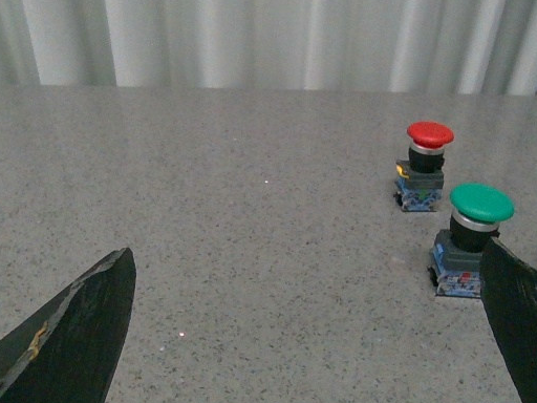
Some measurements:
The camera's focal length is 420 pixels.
In this wrist-cam shot, is the red-capped button seen at x=428, y=134 on the left or the right side of the fingers? Answer in JSON.
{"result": "right"}

How far do I shift left or right to line up with the green button seen at x=482, y=203, in inches? Round it. Answer in JSON. Count right as positive.
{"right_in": 5}

how far till the fingertips are even with the red-capped button seen at x=428, y=134
I need it in inches. Round it. Answer in JSON.
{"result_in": 9}

how far in front of the tool tip is the green button seen at x=482, y=203, along the approach
I need it in inches. Round it. Answer in JSON.
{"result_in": 5}

